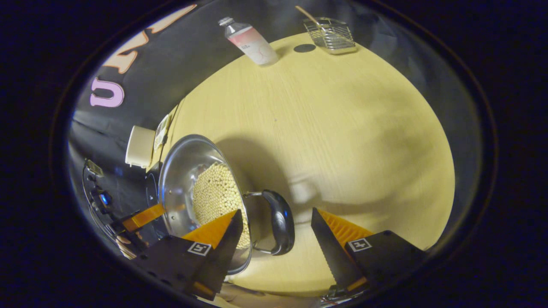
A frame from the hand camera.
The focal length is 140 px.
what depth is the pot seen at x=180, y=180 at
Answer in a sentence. In this image, the depth of the pot seen at x=180, y=180 is roughly 10.4 in.
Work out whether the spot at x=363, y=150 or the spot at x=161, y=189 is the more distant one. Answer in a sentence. Of the pair the spot at x=363, y=150 and the spot at x=161, y=189, the one farther out is the spot at x=161, y=189.
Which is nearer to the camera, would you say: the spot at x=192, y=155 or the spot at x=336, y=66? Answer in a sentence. Between the spot at x=192, y=155 and the spot at x=336, y=66, the lens is nearest to the spot at x=336, y=66.
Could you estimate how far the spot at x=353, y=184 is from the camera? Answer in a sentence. In camera coordinates, the spot at x=353, y=184 has a depth of 6.0 in.
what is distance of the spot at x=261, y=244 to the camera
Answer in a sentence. Measured from the camera, the spot at x=261, y=244 is 7.3 in away.
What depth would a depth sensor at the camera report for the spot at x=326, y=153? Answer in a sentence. Judging by eye, the spot at x=326, y=153 is 7.0 in from the camera.
